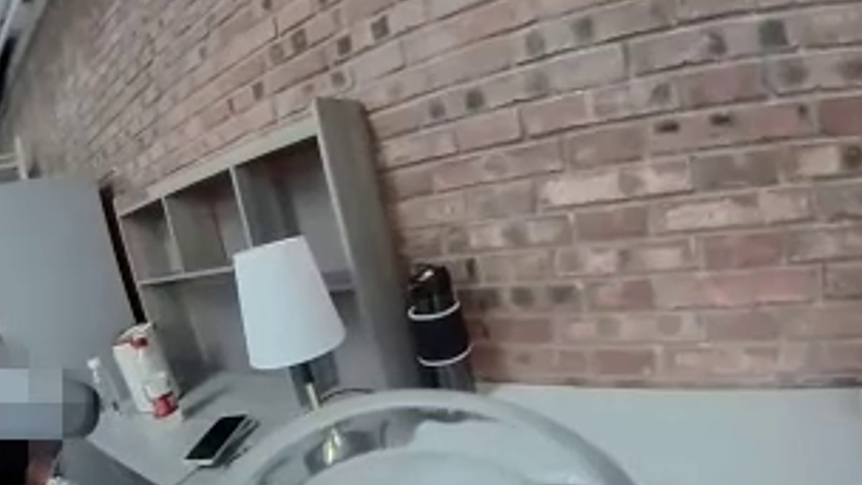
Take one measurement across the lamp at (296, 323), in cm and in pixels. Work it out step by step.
Real span ≈ 13.7 cm
Edges: (249, 337), (336, 313)
Span in the image = √((336 − 249)² + (337 − 313)²) = 90 px
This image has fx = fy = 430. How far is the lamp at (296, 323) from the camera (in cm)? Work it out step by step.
Distance = focal length × real span / span in the image = 430 × 13.7 / 90 = 65.5 cm
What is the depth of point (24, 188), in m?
1.165
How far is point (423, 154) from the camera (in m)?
0.763
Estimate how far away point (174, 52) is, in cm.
106.6
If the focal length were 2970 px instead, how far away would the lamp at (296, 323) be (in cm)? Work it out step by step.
Distance = focal length × real span / span in the image = 2970 × 13.7 / 90 = 452.1 cm
